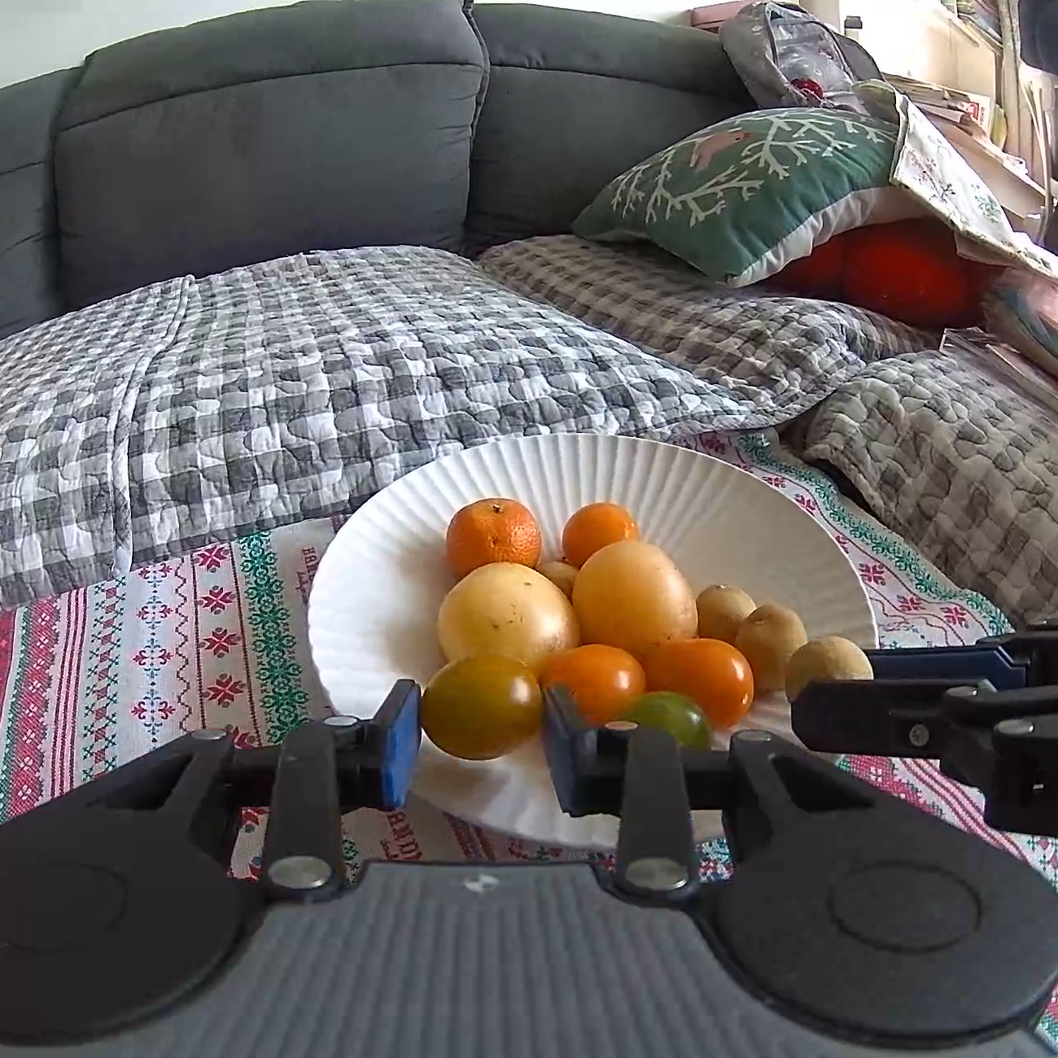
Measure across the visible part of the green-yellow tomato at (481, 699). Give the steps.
Physical size ≈ 2.7 cm
Edges: (481, 654), (481, 760)
Size in the image = 760 - 654 = 106 px
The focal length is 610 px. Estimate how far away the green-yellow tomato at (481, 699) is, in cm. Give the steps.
Distance from the camera = focal length * physical size / size in the image = 610 * 2.7 / 106 = 15.5 cm
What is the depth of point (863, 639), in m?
0.18
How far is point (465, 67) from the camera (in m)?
0.61
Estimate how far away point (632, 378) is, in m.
0.35
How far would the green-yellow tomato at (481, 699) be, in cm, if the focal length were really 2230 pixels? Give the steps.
Distance from the camera = focal length * physical size / size in the image = 2230 * 2.7 / 106 = 56.8 cm
